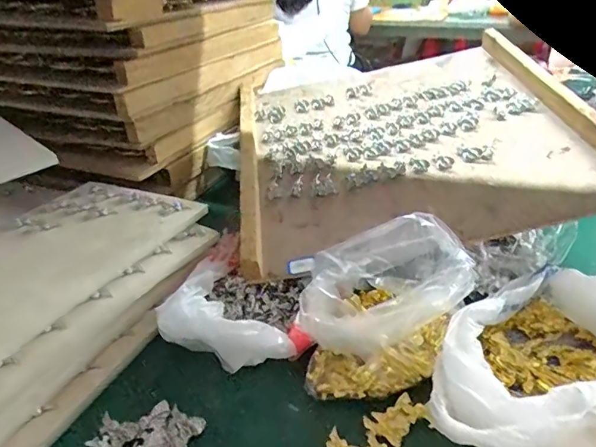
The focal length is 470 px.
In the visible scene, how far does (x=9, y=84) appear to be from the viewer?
586 millimetres

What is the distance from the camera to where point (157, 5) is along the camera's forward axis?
21.62 inches

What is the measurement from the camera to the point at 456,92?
24.50 inches

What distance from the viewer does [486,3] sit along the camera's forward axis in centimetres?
208.1

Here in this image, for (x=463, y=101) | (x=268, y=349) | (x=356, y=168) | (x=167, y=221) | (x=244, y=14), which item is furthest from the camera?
(x=244, y=14)

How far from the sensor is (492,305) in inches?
15.10

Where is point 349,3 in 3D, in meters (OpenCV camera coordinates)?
(0.190, -0.806, 1.708)

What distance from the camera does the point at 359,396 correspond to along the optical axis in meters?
0.353

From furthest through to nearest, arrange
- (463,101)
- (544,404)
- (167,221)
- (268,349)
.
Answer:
(463,101) → (167,221) → (268,349) → (544,404)

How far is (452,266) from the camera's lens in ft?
1.160

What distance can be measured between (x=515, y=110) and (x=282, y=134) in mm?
292

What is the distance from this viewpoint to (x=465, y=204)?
0.471m

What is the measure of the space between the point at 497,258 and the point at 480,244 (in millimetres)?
25

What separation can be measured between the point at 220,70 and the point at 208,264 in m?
0.325

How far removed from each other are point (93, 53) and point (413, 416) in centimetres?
50.0

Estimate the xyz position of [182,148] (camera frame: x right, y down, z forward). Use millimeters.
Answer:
(-152, -99, 620)

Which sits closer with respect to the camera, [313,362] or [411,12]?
[313,362]

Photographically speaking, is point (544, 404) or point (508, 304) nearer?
point (544, 404)

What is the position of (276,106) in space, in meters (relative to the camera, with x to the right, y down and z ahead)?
(-0.032, -0.173, 0.693)

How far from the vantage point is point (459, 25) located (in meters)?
1.862

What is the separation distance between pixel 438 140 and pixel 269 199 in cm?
21.5

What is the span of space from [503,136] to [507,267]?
16.4 cm

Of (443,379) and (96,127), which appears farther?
(96,127)
